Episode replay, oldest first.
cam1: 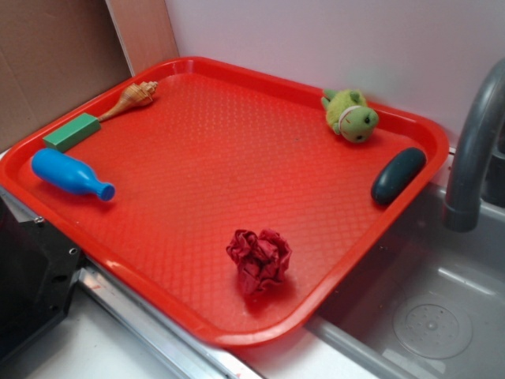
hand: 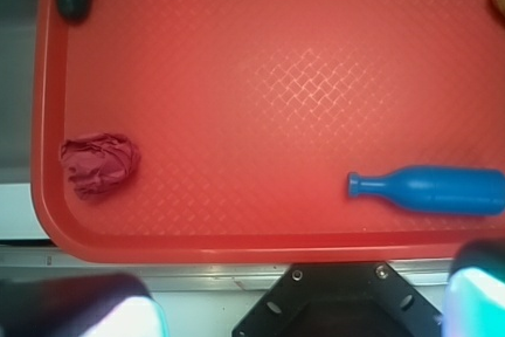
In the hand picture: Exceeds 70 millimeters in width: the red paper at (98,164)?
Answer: no
